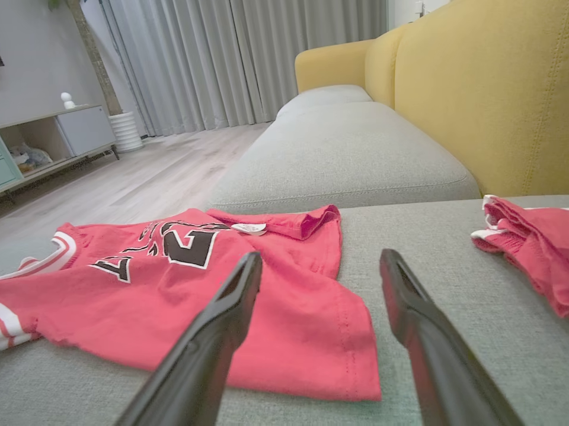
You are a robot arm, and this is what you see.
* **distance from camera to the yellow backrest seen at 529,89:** 41 centimetres
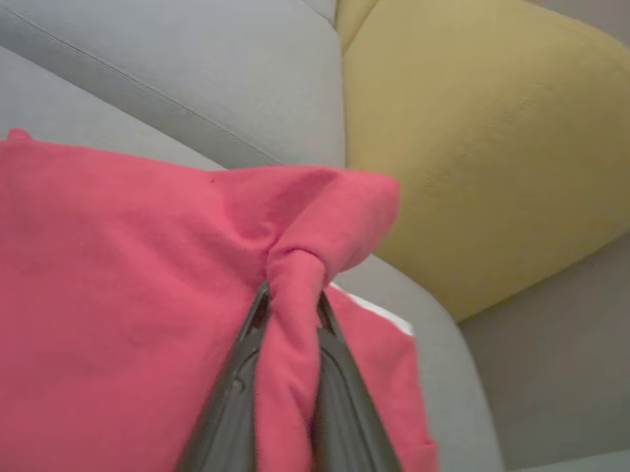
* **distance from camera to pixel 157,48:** 45 centimetres
